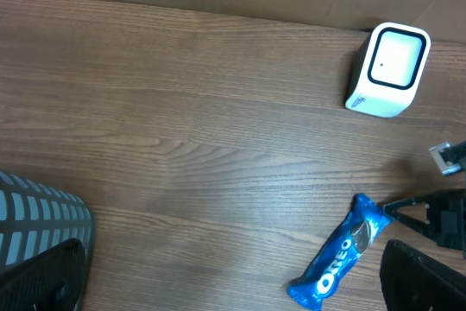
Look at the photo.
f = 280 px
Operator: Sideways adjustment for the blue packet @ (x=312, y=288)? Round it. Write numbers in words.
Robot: Right: twelve centimetres.
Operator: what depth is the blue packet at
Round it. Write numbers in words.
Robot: Forty centimetres.
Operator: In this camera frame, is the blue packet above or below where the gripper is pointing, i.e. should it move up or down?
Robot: Down.
